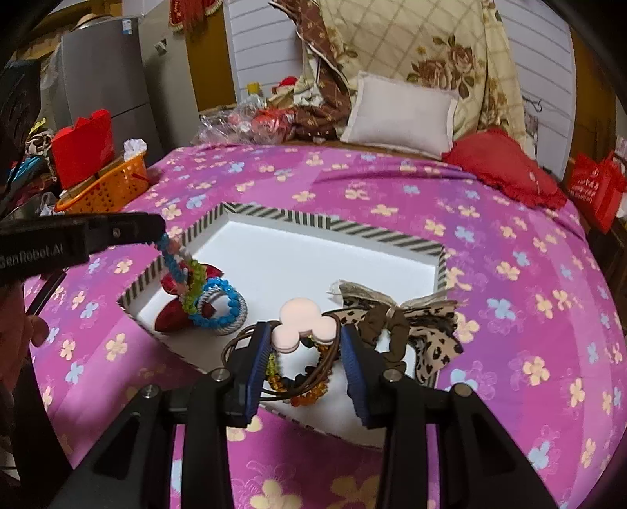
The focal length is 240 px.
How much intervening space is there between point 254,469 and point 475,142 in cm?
87.3

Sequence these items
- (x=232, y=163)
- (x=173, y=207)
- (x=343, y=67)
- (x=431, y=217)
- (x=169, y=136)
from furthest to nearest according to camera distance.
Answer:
(x=169, y=136)
(x=343, y=67)
(x=232, y=163)
(x=173, y=207)
(x=431, y=217)

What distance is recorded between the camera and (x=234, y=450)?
14.6cm

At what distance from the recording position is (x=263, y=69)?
903 millimetres

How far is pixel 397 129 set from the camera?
2.222 ft

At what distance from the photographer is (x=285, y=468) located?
0.443ft

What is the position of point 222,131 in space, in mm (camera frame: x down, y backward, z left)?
(-565, -836, 327)

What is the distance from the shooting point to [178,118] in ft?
4.246

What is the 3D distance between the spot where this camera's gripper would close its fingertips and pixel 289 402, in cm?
8.7

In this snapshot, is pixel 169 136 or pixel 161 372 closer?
pixel 161 372

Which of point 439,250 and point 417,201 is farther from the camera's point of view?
point 417,201

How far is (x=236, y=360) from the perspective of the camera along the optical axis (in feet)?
0.286

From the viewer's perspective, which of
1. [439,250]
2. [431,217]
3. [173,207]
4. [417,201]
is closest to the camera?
[439,250]

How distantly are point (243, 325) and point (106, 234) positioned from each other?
0.170 meters

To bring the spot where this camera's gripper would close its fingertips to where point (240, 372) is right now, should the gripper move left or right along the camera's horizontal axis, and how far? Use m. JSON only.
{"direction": "left", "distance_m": 0.024}

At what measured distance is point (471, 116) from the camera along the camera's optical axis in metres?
0.598

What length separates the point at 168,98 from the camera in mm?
1198

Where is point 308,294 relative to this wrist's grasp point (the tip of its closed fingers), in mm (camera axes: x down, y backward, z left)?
(-8, -128, -6)

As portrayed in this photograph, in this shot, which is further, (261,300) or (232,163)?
(232,163)

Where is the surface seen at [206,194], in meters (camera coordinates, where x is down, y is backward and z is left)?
(-0.150, -0.444, 0.194)

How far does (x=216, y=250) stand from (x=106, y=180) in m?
0.465

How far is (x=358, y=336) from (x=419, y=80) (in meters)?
1.052

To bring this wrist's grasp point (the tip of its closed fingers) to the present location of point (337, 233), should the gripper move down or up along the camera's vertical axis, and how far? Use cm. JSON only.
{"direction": "up", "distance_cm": 8.1}

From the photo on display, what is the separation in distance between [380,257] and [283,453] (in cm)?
23.9

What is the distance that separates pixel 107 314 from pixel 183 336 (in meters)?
0.156

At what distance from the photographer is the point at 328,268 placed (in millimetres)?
281

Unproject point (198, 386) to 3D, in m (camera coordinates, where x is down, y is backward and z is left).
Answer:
(0.040, -0.068, 0.035)
